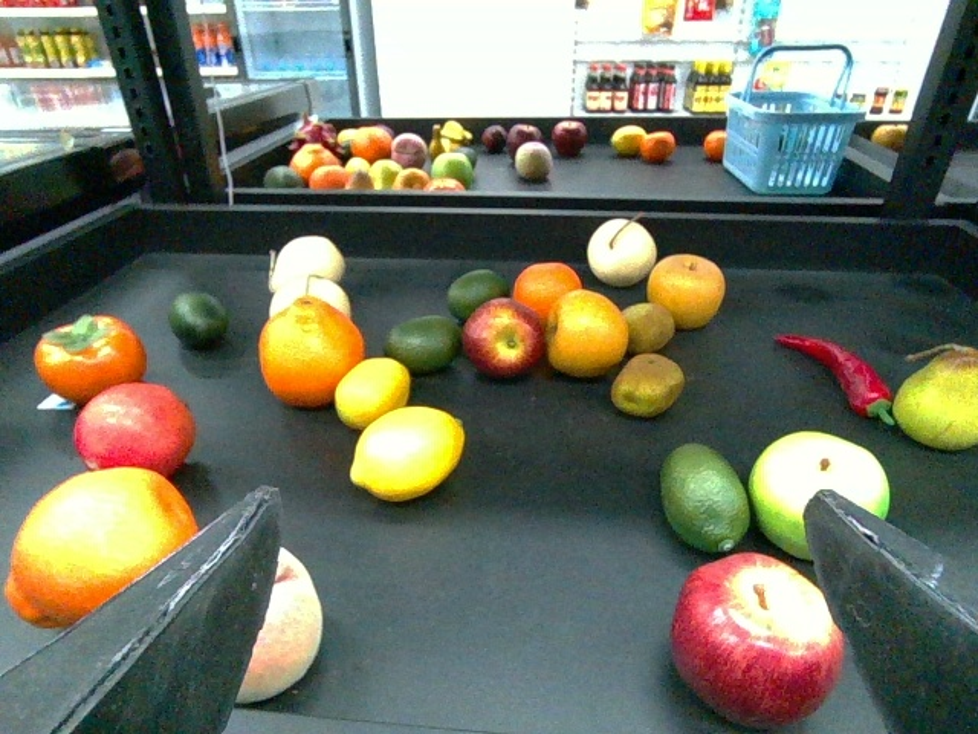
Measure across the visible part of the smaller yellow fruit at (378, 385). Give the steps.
Physical size ≈ 7.5 cm
Opposite edges: (336, 409), (407, 370)
Size in the image = √((407 - 336)² + (409 - 370)²) = 81 px
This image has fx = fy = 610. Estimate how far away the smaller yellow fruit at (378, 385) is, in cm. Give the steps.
Distance from the camera = focal length · physical size / size in the image = 610 · 7.5 / 81 = 56.5 cm
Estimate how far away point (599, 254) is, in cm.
82.8
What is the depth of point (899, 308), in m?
0.782
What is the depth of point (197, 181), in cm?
102.6
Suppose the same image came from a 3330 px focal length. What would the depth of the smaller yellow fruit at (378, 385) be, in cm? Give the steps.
Distance from the camera = focal length · physical size / size in the image = 3330 · 7.5 / 81 = 308.3 cm
